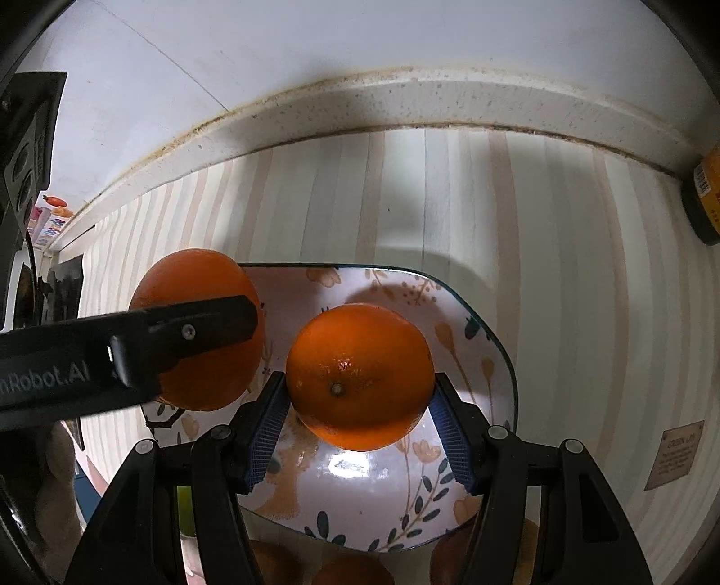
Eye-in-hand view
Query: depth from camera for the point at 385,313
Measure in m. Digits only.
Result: 0.103
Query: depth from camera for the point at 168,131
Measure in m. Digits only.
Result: 0.171
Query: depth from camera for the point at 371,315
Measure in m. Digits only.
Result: 0.100
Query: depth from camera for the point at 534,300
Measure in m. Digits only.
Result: 0.128
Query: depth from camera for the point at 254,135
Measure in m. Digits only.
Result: 0.181
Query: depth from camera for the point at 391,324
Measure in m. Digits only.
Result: 0.098
